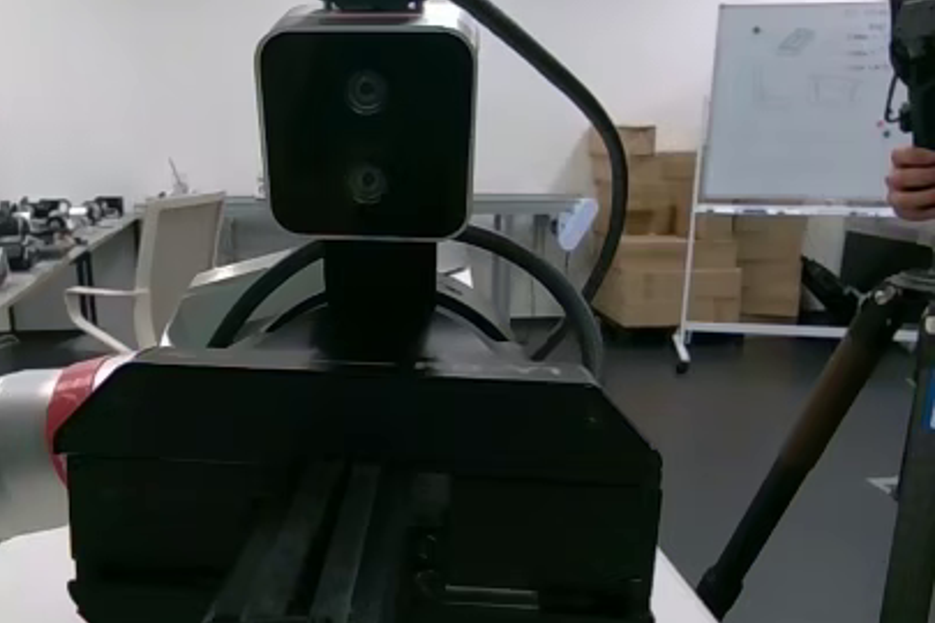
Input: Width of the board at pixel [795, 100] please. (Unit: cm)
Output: 78.7 cm
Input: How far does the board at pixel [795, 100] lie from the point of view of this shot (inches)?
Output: 163.0 in
